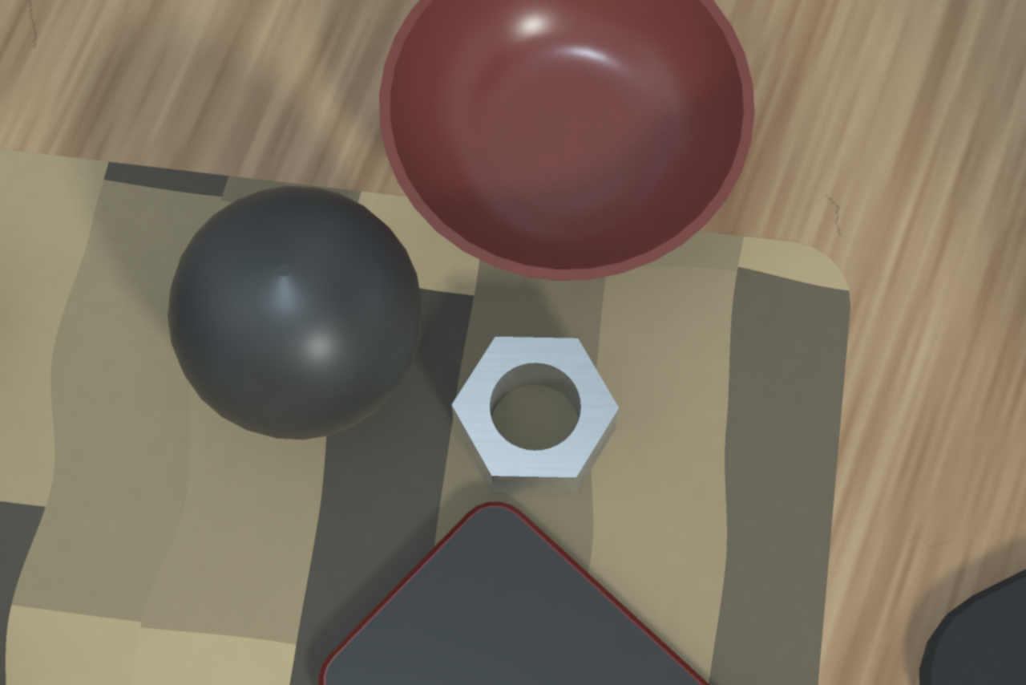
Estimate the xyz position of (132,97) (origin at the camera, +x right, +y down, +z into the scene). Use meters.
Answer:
(-0.109, -0.070, 0.660)

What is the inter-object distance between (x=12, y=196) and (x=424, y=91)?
0.121 meters

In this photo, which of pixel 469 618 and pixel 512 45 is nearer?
pixel 469 618

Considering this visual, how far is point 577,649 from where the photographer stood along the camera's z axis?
0.602 meters

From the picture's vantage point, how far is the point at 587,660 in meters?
0.601

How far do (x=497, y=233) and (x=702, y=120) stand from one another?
0.217ft

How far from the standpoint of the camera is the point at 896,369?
2.080 ft

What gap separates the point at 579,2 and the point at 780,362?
11.8 centimetres

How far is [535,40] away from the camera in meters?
0.657

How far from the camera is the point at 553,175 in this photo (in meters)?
0.647

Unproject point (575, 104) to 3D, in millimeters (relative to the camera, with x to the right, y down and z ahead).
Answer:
(18, -68, 654)

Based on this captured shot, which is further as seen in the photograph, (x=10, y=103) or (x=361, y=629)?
(x=10, y=103)

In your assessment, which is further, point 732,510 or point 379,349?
point 732,510

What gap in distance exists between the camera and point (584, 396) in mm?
610

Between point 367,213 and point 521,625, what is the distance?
0.378ft

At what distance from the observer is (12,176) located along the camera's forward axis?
65.2 cm

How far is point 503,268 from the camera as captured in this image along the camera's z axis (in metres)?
0.610
